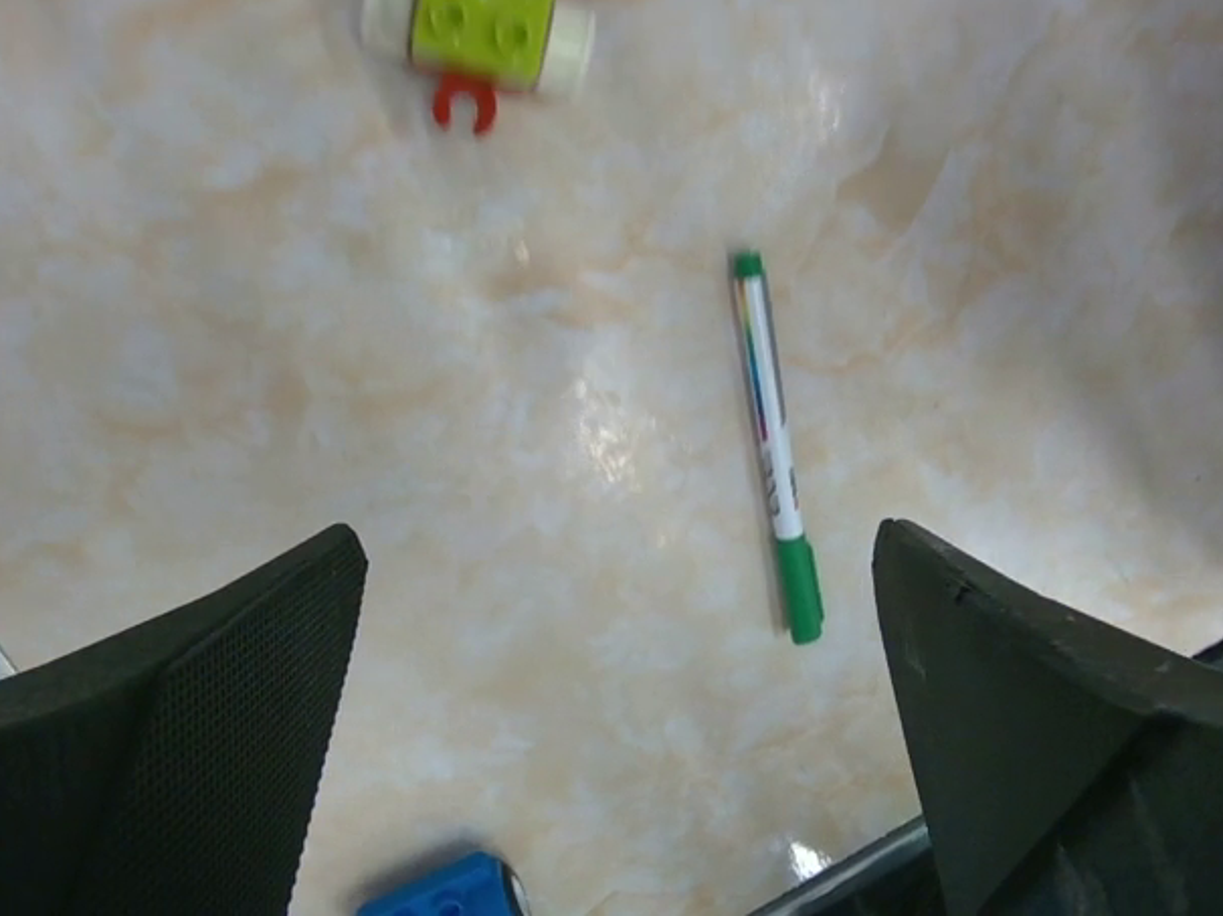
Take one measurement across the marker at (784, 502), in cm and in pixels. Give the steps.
Actual size ≈ 14.3 cm
Edges: (741, 253), (809, 642)
Size in pixels = √((809 - 741)² + (642 - 253)²) = 395 px
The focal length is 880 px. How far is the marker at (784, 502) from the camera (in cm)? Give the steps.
Distance from the camera = focal length × actual size / size in pixels = 880 × 14.3 / 395 = 31.9 cm
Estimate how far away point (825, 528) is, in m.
0.320
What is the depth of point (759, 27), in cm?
27.4
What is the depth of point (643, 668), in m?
0.316
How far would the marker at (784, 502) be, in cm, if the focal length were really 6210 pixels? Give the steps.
Distance from the camera = focal length × actual size / size in pixels = 6210 × 14.3 / 395 = 224.8 cm
